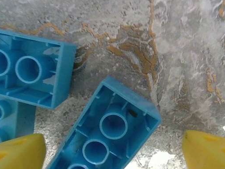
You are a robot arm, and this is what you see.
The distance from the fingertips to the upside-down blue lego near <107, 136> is 1.8 cm.
